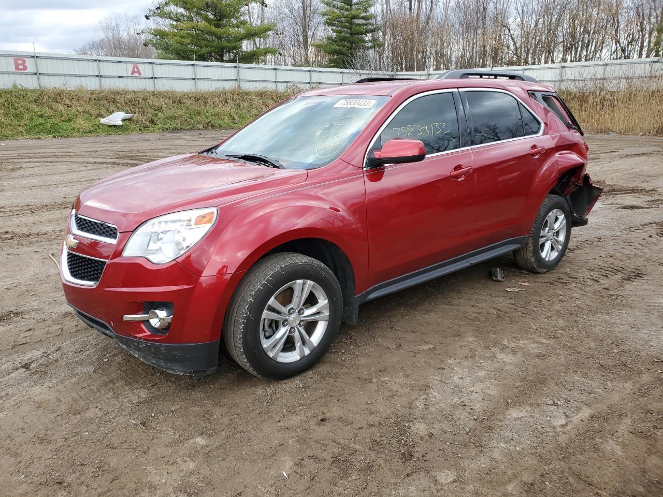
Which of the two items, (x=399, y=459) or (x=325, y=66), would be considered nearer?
(x=399, y=459)

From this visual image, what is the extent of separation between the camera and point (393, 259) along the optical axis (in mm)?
3775

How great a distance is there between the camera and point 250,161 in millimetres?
3900

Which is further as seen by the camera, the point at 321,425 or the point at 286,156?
the point at 286,156

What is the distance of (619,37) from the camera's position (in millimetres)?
34938

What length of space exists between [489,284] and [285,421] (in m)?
2.84

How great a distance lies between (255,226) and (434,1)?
47930mm

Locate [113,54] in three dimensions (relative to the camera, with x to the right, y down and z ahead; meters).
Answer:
(-26.83, -23.84, 65.00)

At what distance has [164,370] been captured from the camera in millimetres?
3055

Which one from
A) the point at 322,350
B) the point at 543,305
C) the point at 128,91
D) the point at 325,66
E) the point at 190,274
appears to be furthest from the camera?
the point at 325,66

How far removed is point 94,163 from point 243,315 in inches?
456

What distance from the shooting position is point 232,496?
236 cm

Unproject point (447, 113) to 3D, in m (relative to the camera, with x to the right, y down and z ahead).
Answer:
(0.93, -1.08, 4.23)

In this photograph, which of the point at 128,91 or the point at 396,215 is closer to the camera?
the point at 396,215

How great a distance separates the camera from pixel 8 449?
2686 millimetres

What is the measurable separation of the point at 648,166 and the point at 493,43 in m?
30.1

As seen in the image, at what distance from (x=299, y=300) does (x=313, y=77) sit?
32.9 meters

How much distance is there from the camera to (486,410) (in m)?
2.98

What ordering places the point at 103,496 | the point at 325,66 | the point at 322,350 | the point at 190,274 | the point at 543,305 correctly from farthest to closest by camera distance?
the point at 325,66, the point at 543,305, the point at 322,350, the point at 190,274, the point at 103,496

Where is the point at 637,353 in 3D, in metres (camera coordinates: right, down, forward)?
(2.11, 0.72, 3.64)

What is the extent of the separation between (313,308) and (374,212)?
773mm

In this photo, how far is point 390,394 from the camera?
315 cm

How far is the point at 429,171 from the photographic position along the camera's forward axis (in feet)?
12.8
